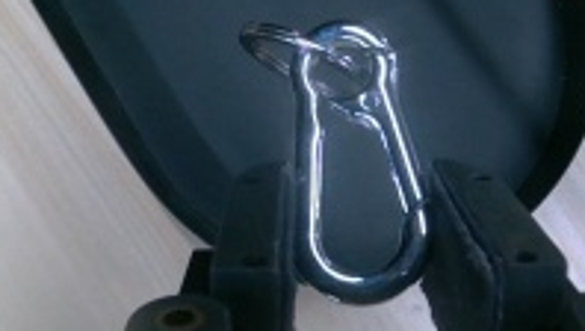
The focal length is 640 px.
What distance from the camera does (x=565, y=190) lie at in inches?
8.63

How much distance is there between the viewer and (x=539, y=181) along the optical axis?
0.204 meters

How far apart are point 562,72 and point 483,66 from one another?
0.027 meters

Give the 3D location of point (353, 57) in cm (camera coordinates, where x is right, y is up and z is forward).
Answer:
(1.1, 1.9, 11.4)

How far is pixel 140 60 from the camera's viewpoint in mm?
224

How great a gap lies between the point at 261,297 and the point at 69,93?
0.171 metres

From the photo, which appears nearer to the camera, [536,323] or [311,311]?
[536,323]

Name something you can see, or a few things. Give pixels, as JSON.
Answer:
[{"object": "silver carabiner", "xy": [356, 161]}, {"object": "small ring", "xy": [270, 45]}]

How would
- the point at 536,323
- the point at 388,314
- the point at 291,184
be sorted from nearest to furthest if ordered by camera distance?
the point at 536,323 → the point at 291,184 → the point at 388,314

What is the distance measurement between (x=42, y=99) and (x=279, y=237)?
16.9 centimetres

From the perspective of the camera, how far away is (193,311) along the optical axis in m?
0.073

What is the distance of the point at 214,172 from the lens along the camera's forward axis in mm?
221

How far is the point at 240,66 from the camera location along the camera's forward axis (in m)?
0.222

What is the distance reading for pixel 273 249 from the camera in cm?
8.0

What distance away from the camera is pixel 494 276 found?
75 mm

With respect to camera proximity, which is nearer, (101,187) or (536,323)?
(536,323)

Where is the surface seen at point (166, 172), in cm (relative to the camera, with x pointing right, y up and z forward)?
(-4.3, -0.3, 22.1)

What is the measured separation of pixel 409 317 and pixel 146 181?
0.101 m
